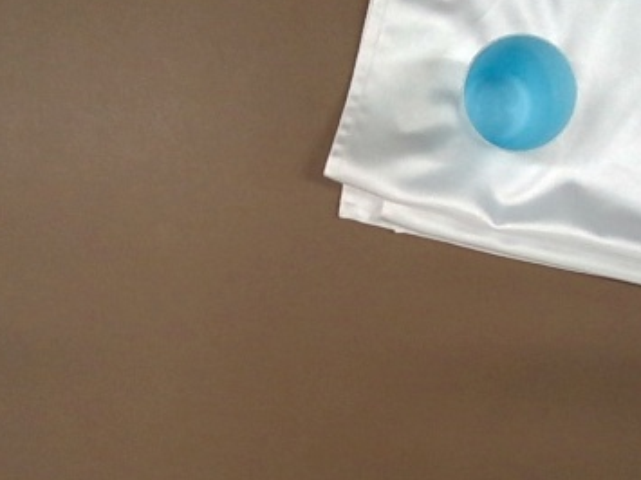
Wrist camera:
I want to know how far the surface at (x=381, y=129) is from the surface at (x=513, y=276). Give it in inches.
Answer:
approx 6.1 in
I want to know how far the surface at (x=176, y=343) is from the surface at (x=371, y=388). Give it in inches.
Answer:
approx 6.4 in
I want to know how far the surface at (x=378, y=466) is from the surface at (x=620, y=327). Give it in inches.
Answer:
approx 8.9 in
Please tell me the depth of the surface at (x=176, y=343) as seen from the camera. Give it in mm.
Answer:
571 mm, roughly.
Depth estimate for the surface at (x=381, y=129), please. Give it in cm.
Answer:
I'd estimate 53.7 cm.
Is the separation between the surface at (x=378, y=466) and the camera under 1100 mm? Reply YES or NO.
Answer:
YES
